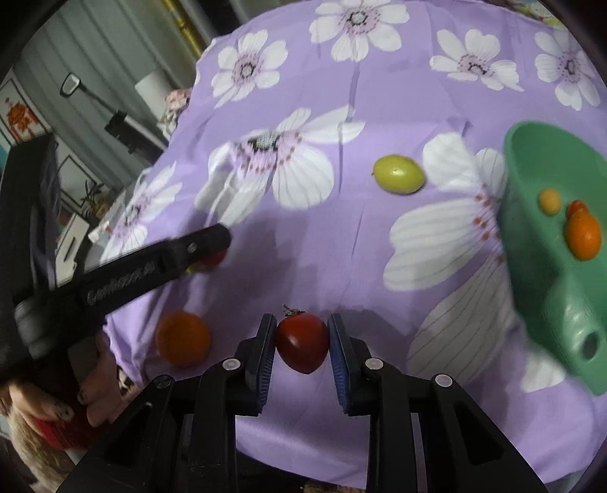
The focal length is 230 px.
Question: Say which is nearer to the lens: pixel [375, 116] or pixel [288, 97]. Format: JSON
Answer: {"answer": "pixel [375, 116]"}

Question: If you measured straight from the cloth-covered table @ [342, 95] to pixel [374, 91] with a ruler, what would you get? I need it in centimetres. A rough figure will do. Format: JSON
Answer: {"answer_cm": 6}

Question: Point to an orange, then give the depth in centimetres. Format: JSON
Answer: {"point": [183, 344], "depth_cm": 15}

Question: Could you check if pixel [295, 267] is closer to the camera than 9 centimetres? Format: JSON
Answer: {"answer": false}

